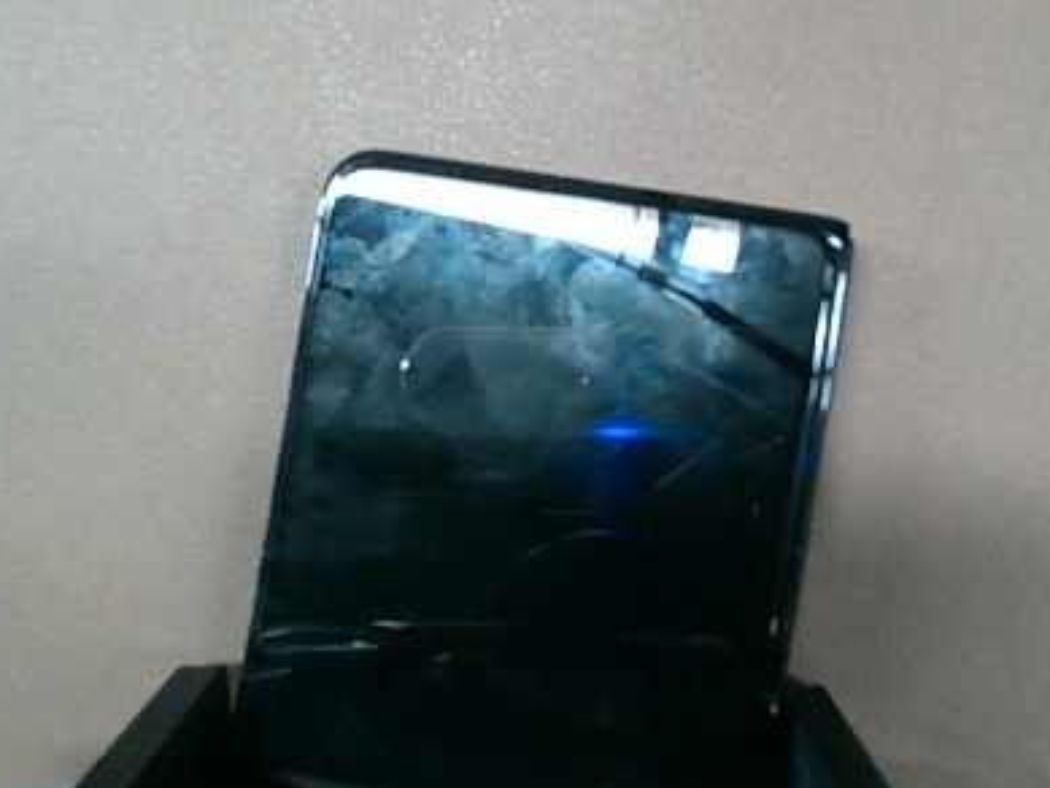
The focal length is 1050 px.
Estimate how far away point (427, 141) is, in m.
0.152
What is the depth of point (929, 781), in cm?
14.6
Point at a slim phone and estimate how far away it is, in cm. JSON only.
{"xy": [508, 681], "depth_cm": 13.7}
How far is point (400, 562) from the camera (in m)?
0.138
